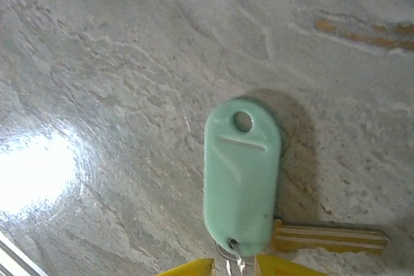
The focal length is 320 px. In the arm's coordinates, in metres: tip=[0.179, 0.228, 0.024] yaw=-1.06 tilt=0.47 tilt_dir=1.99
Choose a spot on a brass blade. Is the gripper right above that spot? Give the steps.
Brass blade: pixel (330, 239)
Where the gripper would land: (247, 253)
Error right in the image ≈ 0.024 m
Error up in the image ≈ 0.010 m
Image right, in the arm's axes = (cos(yaw), sin(yaw)) = (cos(-1.06), sin(-1.06)) = (0.489, -0.872)
Image up, in the arm's axes = (-sin(yaw), cos(yaw)) = (0.872, 0.489)
Move = error right · image right + error up · image up = 0.024 · (0.489, -0.872) + 0.010 · (0.872, 0.489) = (0.020, -0.016) m
Goal = tip + move = (0.179, 0.228) + (0.020, -0.016) = (0.199, 0.212) m
Distance to move = √(0.020² + (-0.016)²) = 0.026 m
Lined up (within 0.02 m)? 0.026 ≥ 0.02, so no
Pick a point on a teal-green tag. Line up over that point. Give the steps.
Teal-green tag: pixel (242, 178)
Where the gripper would land: (247, 253)
Error right in the image ≈ -0.001 m
Error up in the image ≈ 0.026 m
Image right, in the arm's axes = (cos(yaw), sin(yaw)) = (cos(-1.06), sin(-1.06)) = (0.489, -0.872)
Image up, in the arm's axes = (-sin(yaw), cos(yaw)) = (0.872, 0.489)
Move = error right · image right + error up · image up = -0.001 · (0.489, -0.872) + 0.026 · (0.872, 0.489) = (0.022, 0.014) m
Goal = tip + move = (0.179, 0.228) + (0.022, 0.014) = (0.201, 0.242) m
Distance to move = √(0.022² + 0.014²) = 0.026 m
Lined up before the move (within 0.02 m)? 0.026 ≥ 0.02, so no
